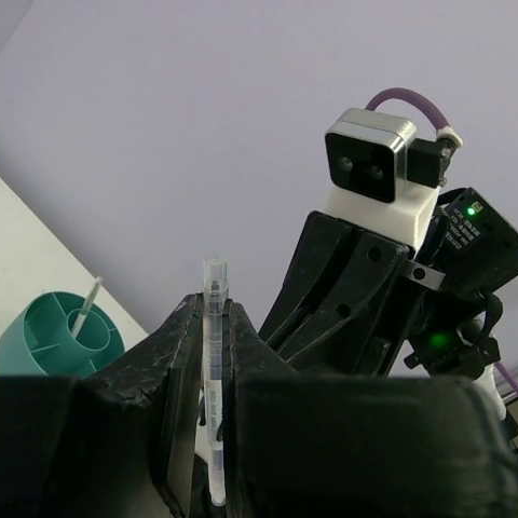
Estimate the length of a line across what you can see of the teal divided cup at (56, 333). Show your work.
Actual size ≈ 14.8 cm
Opposite edges: (4, 332), (120, 336)
Size in pixels = √((120 − 4)² + (336 − 332)²) = 116 px
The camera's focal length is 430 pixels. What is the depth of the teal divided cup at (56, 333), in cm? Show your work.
Distance = focal length × actual size / size in pixels = 430 × 14.8 / 116 = 54.9 cm
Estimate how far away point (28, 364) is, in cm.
48.2
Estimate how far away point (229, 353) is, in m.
0.096
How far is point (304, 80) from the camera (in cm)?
64.7
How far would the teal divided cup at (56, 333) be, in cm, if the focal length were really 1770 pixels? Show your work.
Distance = focal length × actual size / size in pixels = 1770 × 14.8 / 116 = 225.8 cm
